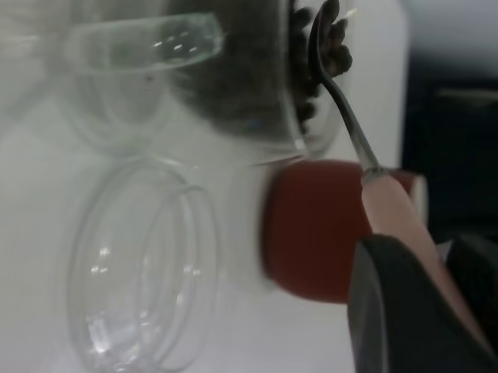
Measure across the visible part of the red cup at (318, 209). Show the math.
True span ≈ 8.8 cm
Edges: (310, 299), (323, 161)
Span in the image = √((323 − 310)² + (299 − 161)²) = 139 px
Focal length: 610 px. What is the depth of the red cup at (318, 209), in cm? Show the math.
Distance from the camera = focal length × true span / span in the image = 610 × 8.8 / 139 = 38.6 cm
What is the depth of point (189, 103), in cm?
21.4
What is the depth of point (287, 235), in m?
0.375
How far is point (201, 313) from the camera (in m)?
0.315
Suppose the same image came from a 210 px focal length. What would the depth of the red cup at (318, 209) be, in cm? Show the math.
Distance from the camera = focal length × true span / span in the image = 210 × 8.8 / 139 = 13.3 cm
